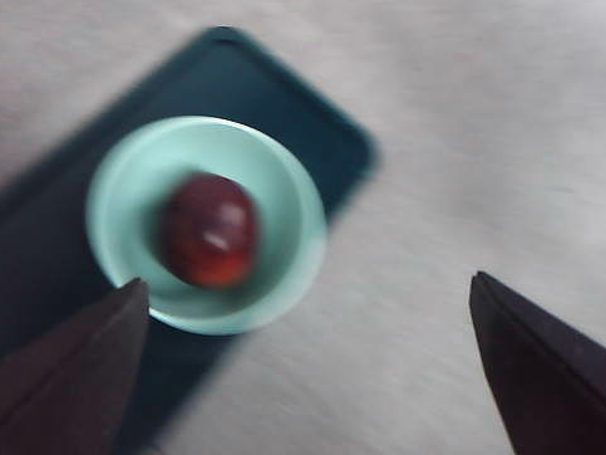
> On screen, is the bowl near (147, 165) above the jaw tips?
yes
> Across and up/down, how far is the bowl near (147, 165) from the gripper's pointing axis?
left: 98 mm and down: 54 mm
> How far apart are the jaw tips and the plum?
193 mm
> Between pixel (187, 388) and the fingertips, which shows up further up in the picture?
the fingertips
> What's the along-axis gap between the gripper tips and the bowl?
209 mm
